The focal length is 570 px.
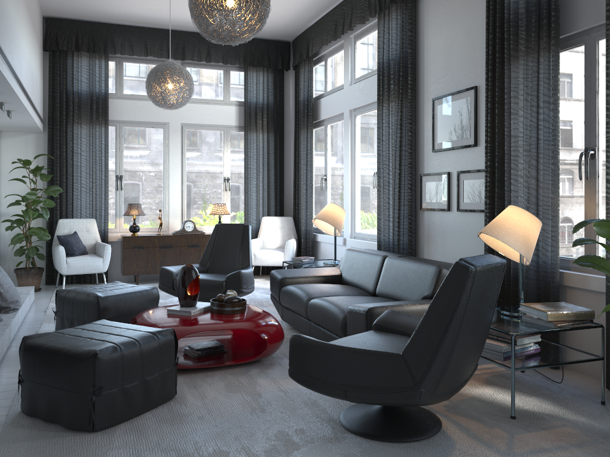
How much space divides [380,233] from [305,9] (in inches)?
114

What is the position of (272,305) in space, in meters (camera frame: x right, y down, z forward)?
(-0.32, 0.76, 5.64)

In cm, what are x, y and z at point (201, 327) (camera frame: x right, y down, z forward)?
(-62, 60, 345)

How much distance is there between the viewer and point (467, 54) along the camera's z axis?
4.42 metres

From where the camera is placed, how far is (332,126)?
7.04 metres

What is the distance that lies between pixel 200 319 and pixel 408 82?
290 cm

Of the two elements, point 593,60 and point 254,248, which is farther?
point 254,248

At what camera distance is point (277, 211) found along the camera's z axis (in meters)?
7.91

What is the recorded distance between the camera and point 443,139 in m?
4.72

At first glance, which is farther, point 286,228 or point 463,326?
point 286,228

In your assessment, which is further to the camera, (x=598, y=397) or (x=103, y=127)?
(x=103, y=127)

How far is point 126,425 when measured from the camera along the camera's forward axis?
2677mm

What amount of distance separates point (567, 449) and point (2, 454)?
235 cm

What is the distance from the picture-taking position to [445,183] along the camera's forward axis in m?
4.71

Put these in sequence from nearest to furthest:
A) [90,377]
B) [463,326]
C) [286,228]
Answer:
[463,326] < [90,377] < [286,228]

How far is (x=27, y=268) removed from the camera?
21.7ft

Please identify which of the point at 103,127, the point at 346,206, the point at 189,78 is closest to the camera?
the point at 189,78

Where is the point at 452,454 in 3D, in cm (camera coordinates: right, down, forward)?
(60, 93, 239)

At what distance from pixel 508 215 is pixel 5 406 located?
2.84m

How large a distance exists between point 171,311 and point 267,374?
2.59ft

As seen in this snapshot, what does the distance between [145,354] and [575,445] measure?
1987 millimetres

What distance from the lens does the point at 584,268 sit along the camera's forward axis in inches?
137

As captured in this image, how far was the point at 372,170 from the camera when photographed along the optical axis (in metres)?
6.07
